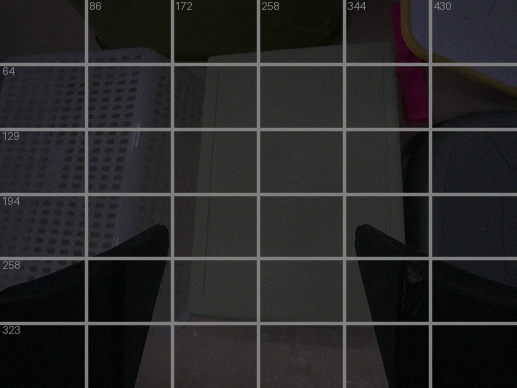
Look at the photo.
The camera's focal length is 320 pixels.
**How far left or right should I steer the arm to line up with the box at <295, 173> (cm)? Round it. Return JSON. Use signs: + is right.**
{"right_cm": 3}

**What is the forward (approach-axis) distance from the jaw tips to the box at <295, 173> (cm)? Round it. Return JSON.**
{"answer_cm": 12}

